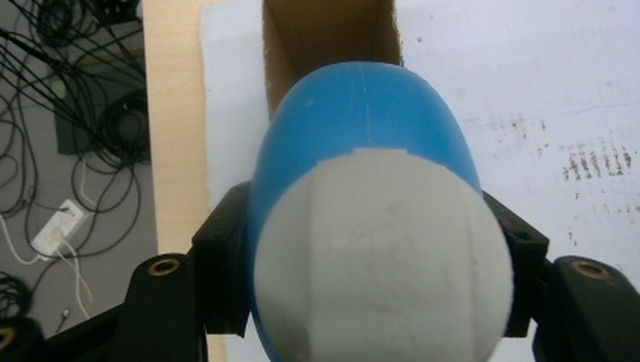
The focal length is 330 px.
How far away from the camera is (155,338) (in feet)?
0.18

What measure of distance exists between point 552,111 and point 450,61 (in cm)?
12.8

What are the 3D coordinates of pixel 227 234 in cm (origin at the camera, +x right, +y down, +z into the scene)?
(-2.1, 1.2, 7.5)

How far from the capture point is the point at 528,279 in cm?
7.6

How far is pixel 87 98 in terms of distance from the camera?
1011mm

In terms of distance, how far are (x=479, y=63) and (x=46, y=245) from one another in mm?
1253

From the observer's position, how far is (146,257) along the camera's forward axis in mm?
966

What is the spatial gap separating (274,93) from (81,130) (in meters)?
1.03

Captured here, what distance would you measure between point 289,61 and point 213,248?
29.1 centimetres

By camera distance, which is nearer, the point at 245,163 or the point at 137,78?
the point at 245,163

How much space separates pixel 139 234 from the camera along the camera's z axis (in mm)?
972

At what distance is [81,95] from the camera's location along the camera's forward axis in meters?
1.01

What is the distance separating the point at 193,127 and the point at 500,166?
0.37 meters

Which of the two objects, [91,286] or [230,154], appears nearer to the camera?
[230,154]

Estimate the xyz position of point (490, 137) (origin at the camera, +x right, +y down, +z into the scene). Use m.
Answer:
(0.196, -0.050, 0.378)

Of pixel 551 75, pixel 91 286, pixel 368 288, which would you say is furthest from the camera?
pixel 91 286

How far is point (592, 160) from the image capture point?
365 mm

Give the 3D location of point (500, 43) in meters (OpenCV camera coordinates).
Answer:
(0.212, -0.162, 0.384)

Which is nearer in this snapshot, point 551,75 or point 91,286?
point 551,75

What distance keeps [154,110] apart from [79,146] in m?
0.77

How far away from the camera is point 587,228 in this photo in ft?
1.19

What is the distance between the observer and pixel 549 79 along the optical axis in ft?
1.23

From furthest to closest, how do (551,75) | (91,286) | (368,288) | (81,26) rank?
(81,26)
(91,286)
(551,75)
(368,288)
